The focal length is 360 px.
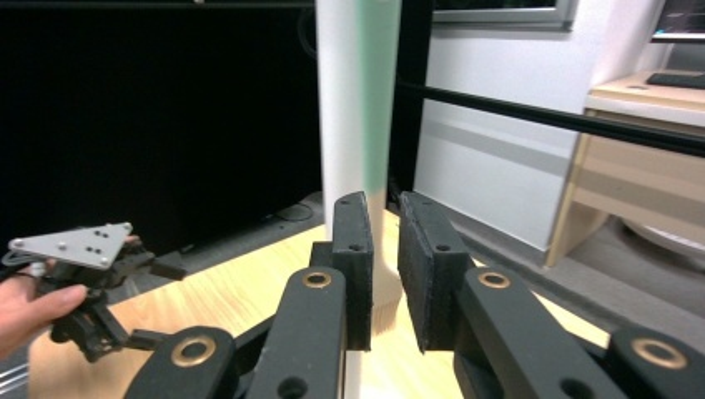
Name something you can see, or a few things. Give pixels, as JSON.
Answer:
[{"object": "strip", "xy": [376, 100]}]

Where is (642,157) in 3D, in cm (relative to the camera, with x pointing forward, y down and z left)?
(118.5, -13.9, -96.1)

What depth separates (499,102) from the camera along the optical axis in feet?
3.815

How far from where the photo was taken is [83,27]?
3.402ft

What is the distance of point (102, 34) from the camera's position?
1069 millimetres

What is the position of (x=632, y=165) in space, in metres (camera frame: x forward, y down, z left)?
(1.214, -0.114, -0.951)

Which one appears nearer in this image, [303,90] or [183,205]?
[183,205]

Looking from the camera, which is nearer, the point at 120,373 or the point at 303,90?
the point at 120,373

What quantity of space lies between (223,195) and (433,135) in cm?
104.9

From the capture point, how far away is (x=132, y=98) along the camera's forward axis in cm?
118.2

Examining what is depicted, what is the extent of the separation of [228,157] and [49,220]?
621 mm

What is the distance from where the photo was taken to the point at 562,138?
4.428 ft

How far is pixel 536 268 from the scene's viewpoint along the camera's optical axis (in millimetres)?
1560

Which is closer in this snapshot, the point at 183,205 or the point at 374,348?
the point at 374,348

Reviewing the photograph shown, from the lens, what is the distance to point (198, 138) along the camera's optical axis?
1375 mm

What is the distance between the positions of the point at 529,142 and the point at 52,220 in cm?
173.7

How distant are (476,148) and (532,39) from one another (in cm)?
49.2

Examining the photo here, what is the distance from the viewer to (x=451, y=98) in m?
1.283
